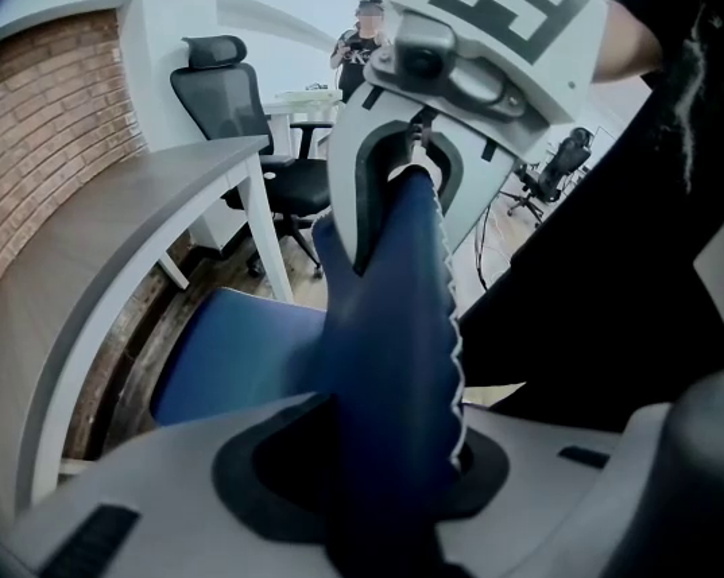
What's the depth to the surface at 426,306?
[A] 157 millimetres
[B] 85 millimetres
B

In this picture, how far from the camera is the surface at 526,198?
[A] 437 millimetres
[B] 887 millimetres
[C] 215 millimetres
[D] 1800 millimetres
D

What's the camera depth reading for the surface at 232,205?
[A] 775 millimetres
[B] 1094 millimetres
A

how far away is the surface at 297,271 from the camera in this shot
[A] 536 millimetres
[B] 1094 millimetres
B

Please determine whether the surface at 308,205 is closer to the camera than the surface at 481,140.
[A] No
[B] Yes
A

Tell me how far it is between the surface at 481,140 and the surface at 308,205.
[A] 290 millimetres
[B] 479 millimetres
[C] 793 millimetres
C

